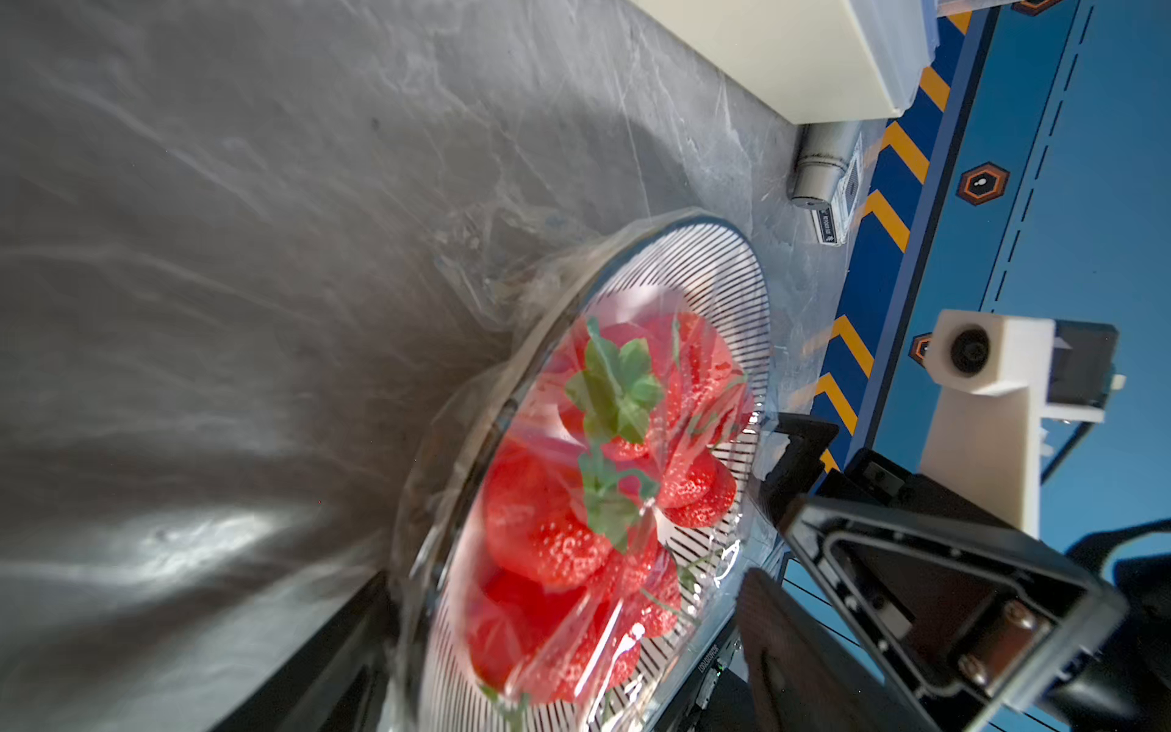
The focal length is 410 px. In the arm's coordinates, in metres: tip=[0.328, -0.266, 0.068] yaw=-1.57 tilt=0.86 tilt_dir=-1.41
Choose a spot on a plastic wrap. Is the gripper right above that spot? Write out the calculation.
Plastic wrap: pixel (574, 639)
Going straight down, the gripper lands at: (554, 577)
Gap right in the image ≈ 0.003 m
Gap up in the image ≈ -0.020 m
Image right, in the arm's axes = (cos(yaw), sin(yaw)) = (cos(-1.57), sin(-1.57)) = (0.001, -1.000)
Image up, in the arm's axes = (-sin(yaw), cos(yaw)) = (1.000, 0.001)
Move = gap right · image right + gap up · image up = 0.003 · (0.001, -1.000) + (-0.020) · (1.000, 0.001) = (-0.020, -0.003) m
New position = tip + move = (0.328, -0.266) + (-0.020, -0.003) = (0.308, -0.269) m
Length of the move = √((-0.020)² + (-0.003)²) = 0.02022 m
Lined up (within 0.02 m)? 0.02022 ≥ 0.02, so no
